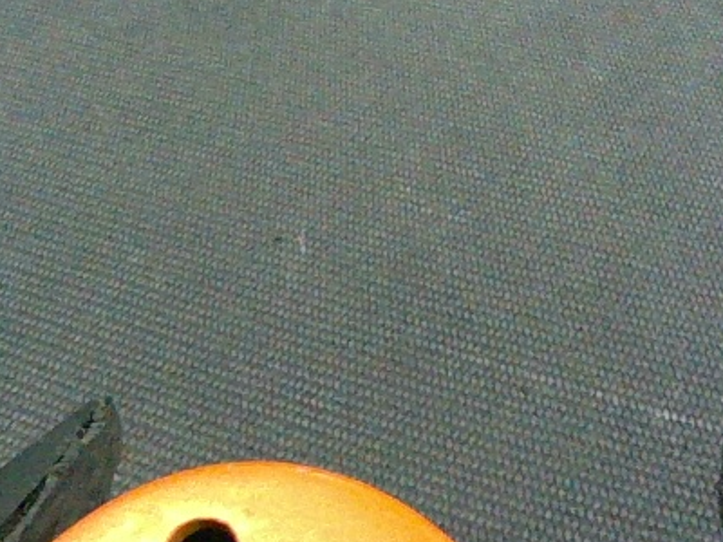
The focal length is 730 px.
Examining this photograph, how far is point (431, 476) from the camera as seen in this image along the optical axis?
144mm

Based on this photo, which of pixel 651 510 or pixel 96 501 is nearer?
pixel 96 501

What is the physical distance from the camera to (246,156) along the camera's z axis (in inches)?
7.56

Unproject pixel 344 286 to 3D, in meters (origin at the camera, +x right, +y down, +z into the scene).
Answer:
(-0.004, 0.004, 0.169)

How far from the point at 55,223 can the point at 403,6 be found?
13.0cm

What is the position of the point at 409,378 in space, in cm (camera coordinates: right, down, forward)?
(1.0, 2.3, 15.6)

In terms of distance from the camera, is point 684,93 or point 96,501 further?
point 684,93

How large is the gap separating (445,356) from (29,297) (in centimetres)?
9.7

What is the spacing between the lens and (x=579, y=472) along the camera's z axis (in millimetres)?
146

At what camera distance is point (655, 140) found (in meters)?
0.201

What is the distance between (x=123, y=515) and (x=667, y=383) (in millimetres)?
126

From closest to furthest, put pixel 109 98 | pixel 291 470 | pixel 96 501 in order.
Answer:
pixel 291 470 < pixel 96 501 < pixel 109 98

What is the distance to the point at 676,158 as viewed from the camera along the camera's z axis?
7.78 inches

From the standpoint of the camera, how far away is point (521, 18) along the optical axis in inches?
9.14

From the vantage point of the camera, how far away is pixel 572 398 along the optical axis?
0.155 meters

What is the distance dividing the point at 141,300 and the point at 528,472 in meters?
0.093

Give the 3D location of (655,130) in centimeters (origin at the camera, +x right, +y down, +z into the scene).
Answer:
(8.1, -3.9, 20.4)

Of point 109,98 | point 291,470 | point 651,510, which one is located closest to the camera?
point 291,470

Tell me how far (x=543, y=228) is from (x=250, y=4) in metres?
0.122

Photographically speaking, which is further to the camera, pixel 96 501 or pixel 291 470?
pixel 96 501

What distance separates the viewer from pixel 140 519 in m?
0.067

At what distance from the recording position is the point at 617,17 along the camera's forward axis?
0.235m

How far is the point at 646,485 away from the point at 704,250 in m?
0.065
